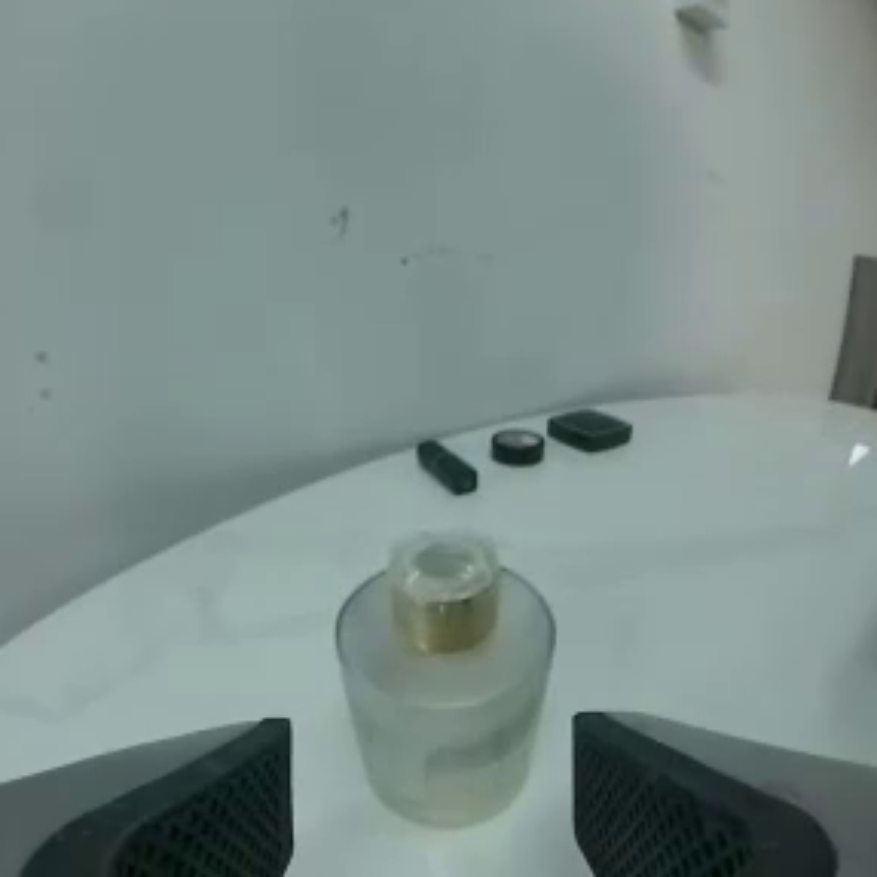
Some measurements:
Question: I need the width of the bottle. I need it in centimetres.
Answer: Around 5.8 cm.

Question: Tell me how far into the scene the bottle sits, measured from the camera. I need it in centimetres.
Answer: Around 11.5 cm.

